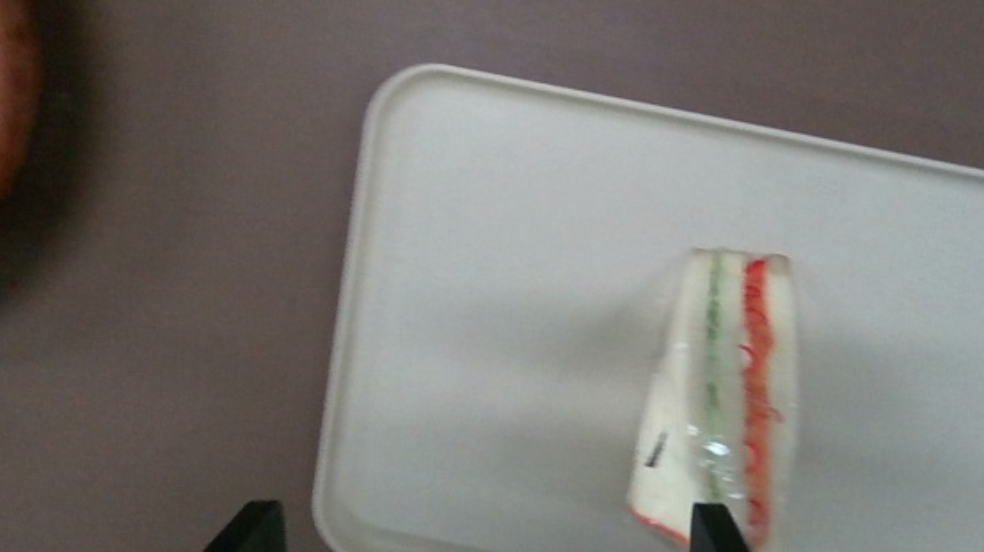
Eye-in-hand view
Query: For this image, determine the depth of the tray at x=530, y=215.
A) 48.9 centimetres
B) 34.0 centimetres
Result: B)
Query: How much up or down, in end-effector terms, separates the jaws' aim from the tray at x=530, y=215?
A) 5.9 centimetres up
B) 5.9 centimetres down
Result: A)
Query: How far is the tray at x=530, y=215 laterally from where the fingertips are?
Result: 0.6 centimetres right.
